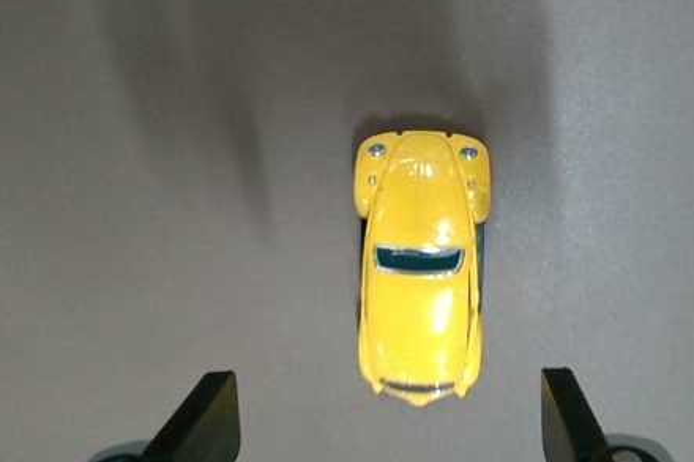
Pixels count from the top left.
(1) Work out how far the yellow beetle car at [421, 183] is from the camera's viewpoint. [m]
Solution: About 0.193 metres.
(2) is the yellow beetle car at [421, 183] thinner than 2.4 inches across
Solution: Yes.
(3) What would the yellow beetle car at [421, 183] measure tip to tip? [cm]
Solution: About 9.5 centimetres.
